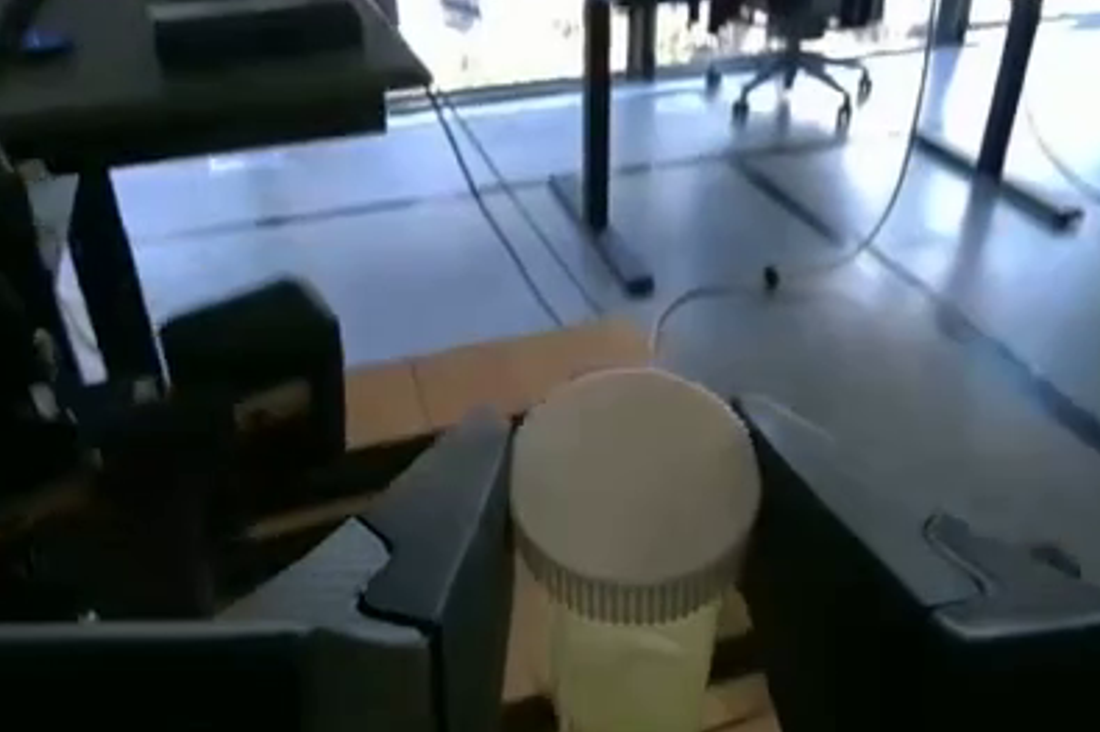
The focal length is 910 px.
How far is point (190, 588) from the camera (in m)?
0.196
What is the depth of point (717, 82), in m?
3.890
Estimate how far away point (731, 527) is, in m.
0.087
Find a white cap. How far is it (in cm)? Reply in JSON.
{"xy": [630, 446], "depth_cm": 9.3}
